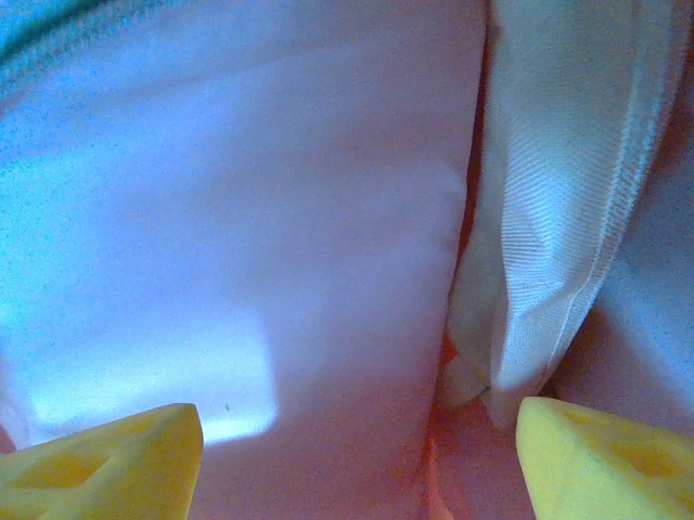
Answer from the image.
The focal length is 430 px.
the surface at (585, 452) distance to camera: 2.6 in
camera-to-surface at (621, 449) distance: 2.7 in
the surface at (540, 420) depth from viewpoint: 3.2 in
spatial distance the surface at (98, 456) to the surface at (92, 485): 0.5 in
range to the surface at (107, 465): 2.6 in
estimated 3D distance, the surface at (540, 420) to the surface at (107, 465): 3.0 in
